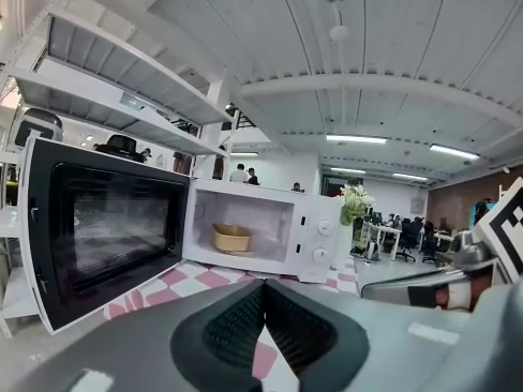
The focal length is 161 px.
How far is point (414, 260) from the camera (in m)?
3.36
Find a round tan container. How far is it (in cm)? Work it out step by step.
Location: (231, 240)
Opposite edges: (213, 237), (251, 237)
Span in pixels = 251 − 213 = 38 px
Physical span ≈ 11.0 cm
Distance from the camera = focal length × physical span ÷ span in pixels = 161 × 11.0 ÷ 38 = 46.6 cm
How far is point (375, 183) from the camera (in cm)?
453.6
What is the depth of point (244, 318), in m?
0.08
